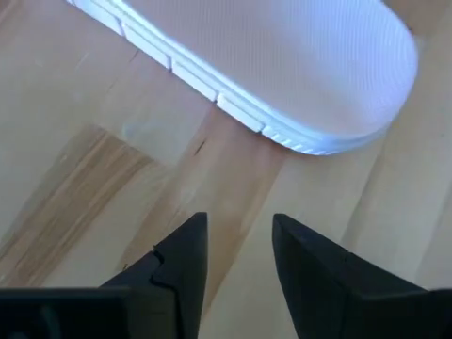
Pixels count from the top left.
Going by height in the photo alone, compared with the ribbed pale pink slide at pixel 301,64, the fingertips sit lower.
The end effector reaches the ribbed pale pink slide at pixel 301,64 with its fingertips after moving 4.0 centimetres to the right, 5.4 centimetres up and 8.9 centimetres forward.
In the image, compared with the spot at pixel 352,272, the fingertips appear higher.
